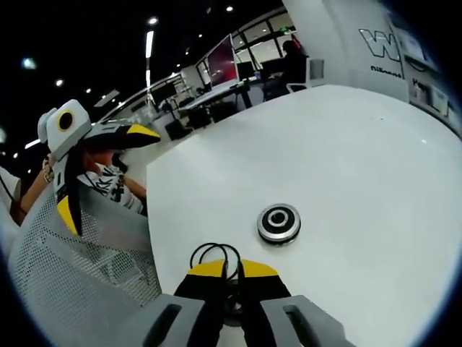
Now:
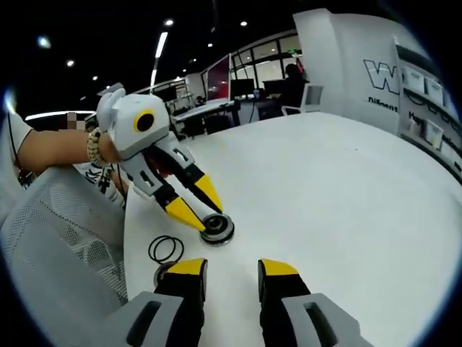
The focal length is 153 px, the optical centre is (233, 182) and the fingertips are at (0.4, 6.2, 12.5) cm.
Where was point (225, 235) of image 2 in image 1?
[291, 232]
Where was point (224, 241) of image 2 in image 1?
[290, 241]
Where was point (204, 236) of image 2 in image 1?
[266, 237]
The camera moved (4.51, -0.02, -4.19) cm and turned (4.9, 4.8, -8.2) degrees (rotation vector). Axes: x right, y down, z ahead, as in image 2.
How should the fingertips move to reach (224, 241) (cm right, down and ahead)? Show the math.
In image 1: (290, 241)
Lens distortion: too large to triangulate
Depth ≈ 17.2 cm
Right of the camera ≈ -1.0 cm
Down from the camera ≈ 7.0 cm
From the fingertips = (right, down, depth) - fingertips = (-1.0, 7.0, 17.2) - (0.4, 6.2, 12.5) = (-1.4, 0.8, 4.7) cm
Is that point where the fingertips would close? no
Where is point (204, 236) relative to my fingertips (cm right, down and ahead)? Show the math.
In image 1: (266, 237)
Lens distortion: small
Corrected for the turn = (266, 237) rotated by (-4.9, -4.8, 8.2) degrees = (245, 255)
Shift in x = 245 - 204 = 41 px
Pixels from centre = 245 - 233 = 12 px
Depth = (focal length * move right - pixels from centre * move ahead) / shift = (153 * 4.51 - 12 * (-4.19)) / 41 = (690.03 - (-50.28)) / 41 = 740.31 / 41 = 18.1 cm
Right of the camera ≈ -3.5 cm
Down from the camera ≈ 6.7 cm
From the fingertips = (right, down, depth) - fingertips = (-3.5, 6.7, 18.1) - (0.4, 6.2, 12.5) = (-3.9, 0.5, 5.6) cm
Is that point where the fingertips would close? no
